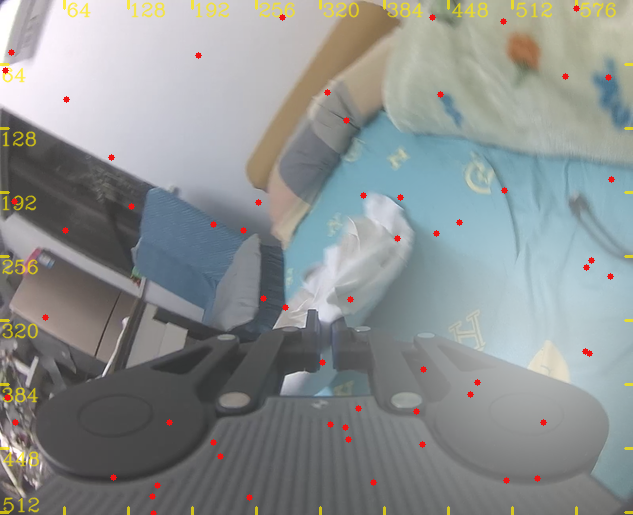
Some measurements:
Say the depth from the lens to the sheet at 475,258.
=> 0.301 meters
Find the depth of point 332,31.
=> 0.855 meters
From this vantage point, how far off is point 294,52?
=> 0.924 meters
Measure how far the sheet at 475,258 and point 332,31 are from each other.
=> 0.978 meters
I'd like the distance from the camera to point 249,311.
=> 0.940 meters
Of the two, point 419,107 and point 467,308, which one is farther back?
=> point 419,107
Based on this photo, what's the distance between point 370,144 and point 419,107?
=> 0.269 meters
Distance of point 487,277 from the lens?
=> 0.275 meters
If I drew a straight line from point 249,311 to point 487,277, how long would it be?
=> 0.804 meters
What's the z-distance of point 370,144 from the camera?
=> 0.644 meters
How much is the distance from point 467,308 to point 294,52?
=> 1.053 meters
